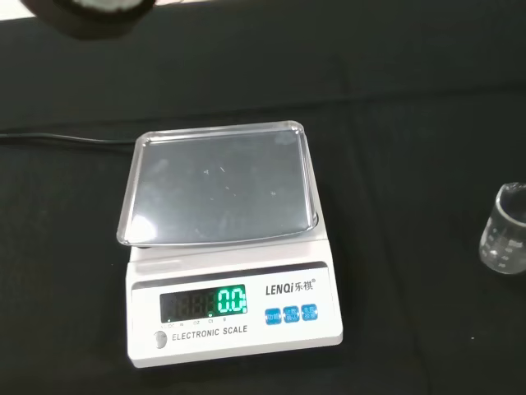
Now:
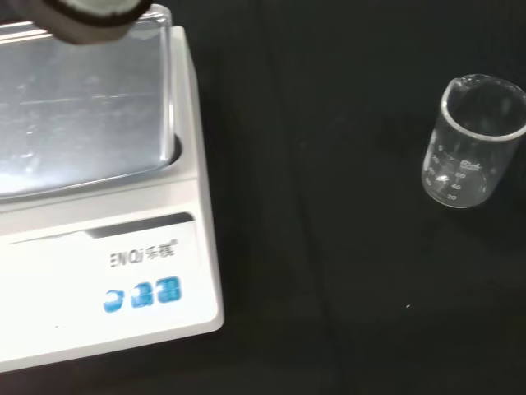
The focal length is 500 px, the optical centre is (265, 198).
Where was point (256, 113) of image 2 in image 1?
[353, 196]
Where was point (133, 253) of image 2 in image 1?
[286, 285]
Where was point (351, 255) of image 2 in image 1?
[429, 302]
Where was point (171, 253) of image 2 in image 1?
[311, 287]
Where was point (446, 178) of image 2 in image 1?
[496, 252]
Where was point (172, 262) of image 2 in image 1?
[312, 294]
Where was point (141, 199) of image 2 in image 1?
[291, 250]
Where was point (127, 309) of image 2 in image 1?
[282, 323]
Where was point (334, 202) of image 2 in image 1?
[414, 264]
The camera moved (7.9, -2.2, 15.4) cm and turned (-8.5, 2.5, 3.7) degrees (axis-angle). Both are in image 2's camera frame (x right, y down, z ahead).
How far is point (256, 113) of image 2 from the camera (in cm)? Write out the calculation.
Same point in image 1: (353, 196)
Lens distortion: small
With the camera's turn undone = (353, 196) rotated by (8.5, -2.5, -3.7) degrees = (329, 116)
Shift in x = 329 - 256 = 73 px
Pixels from centre = 329 - 265 = 64 px
Depth = (focal length · move right - pixels from centre · move ahead) / shift = (500 · 7.9 - 64 · 15.4) / 73 = (3950 - 985.6) / 73 = 2964.4 / 73 = 40.6 cm
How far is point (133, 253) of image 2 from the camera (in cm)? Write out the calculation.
Same point in image 1: (286, 285)
Lens distortion: small
With the camera's turn undone = (286, 285) rotated by (8.5, -2.5, -3.7) degrees = (267, 209)
Shift in x = 267 - 133 = 134 px
Pixels from centre = 267 - 265 = 2 px
Depth = (focal length · move right - pixels from centre · move ahead) / shift = (500 · 7.9 - 2 · 15.4) / 134 = (3950 - 30.8) / 134 = 3919.2 / 134 = 29.2 cm
